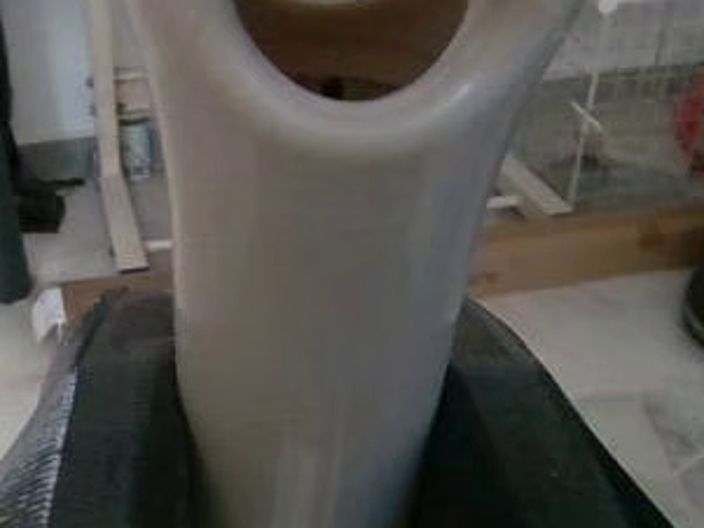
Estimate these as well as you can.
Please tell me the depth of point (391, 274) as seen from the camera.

6.3 cm

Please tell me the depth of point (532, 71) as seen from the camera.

6.3 cm

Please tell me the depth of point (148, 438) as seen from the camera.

6.9 cm

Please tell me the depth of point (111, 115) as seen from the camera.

155.5 cm

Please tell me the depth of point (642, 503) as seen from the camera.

7.1 cm

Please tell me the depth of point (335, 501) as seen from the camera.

7.4 cm

